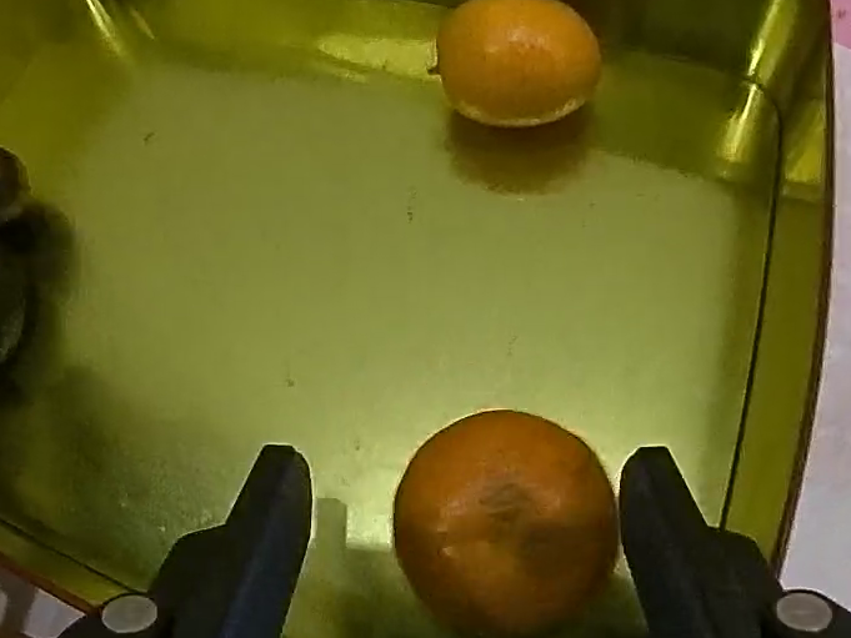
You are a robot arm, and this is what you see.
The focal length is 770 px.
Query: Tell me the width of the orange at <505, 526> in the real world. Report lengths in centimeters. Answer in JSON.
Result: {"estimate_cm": 3.9}
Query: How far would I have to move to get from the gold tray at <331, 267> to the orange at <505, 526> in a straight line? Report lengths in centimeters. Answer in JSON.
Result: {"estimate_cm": 8.5}
